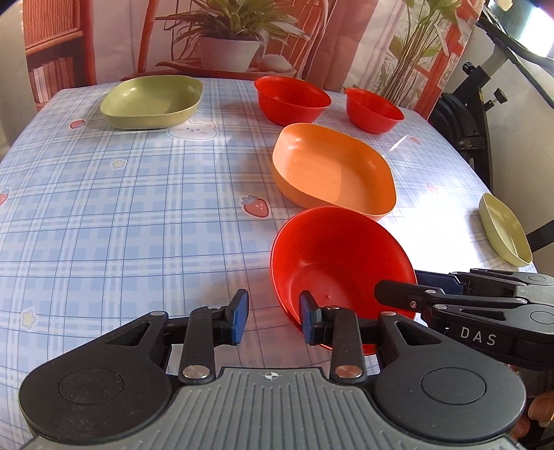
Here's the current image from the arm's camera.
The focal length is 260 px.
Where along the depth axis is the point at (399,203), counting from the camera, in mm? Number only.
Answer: 319
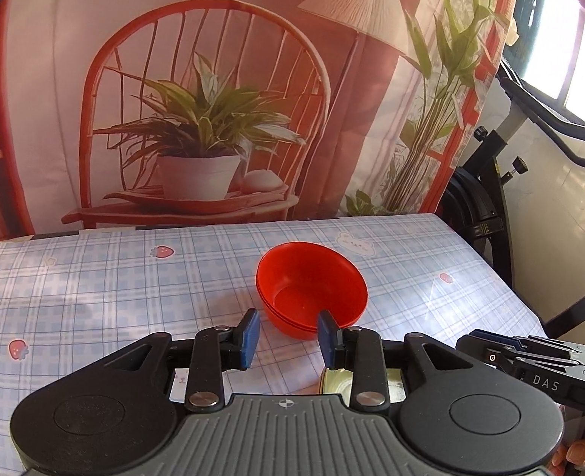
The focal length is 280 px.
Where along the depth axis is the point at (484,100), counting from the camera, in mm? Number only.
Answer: 605
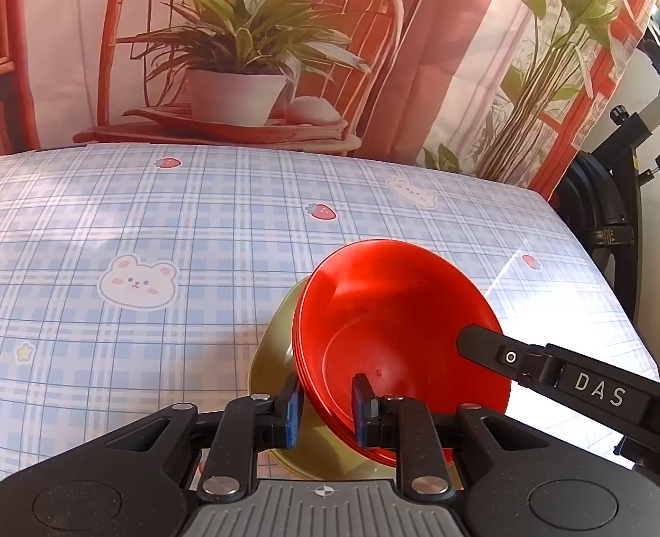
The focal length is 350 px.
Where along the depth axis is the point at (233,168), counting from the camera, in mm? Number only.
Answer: 380
